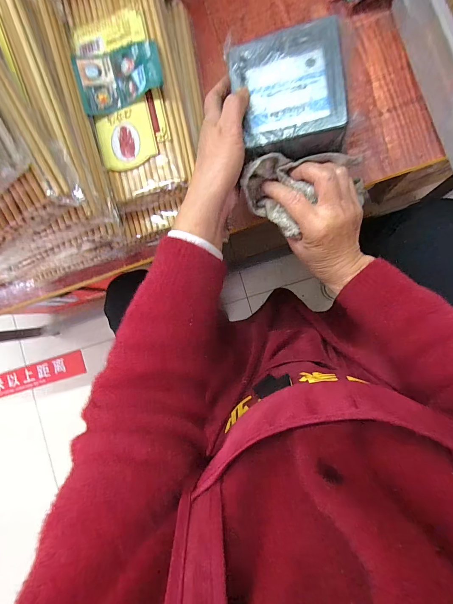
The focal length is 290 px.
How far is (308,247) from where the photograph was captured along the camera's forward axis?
1.050 ft

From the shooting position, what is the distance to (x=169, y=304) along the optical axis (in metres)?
0.265

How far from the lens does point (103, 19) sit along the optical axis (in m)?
0.342

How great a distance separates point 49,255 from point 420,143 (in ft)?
1.545

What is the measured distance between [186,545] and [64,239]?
29.3cm

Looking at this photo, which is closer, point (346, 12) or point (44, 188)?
point (44, 188)

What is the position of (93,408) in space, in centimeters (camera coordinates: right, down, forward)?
(-11.4, 9.2, 25.2)

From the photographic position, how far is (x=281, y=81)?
11.41 inches

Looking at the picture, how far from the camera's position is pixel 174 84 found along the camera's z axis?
337mm

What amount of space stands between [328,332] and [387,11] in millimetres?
447

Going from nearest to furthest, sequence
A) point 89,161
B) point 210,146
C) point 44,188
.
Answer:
point 44,188 < point 210,146 < point 89,161

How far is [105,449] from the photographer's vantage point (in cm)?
21.9

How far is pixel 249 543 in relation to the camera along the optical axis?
149 mm

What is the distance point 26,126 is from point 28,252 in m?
0.121

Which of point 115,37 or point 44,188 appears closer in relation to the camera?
point 44,188

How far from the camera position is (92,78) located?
33.3 cm

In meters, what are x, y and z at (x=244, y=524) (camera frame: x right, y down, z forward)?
(0.010, 0.120, 0.158)

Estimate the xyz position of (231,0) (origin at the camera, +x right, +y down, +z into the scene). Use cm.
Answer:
(0.8, -43.2, 41.8)

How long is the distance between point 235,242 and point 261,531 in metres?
0.772

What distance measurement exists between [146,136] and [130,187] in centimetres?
5.9

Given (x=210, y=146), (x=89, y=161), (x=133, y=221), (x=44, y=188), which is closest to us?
(x=44, y=188)

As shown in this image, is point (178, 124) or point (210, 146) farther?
point (178, 124)

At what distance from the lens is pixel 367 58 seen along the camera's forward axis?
0.384m
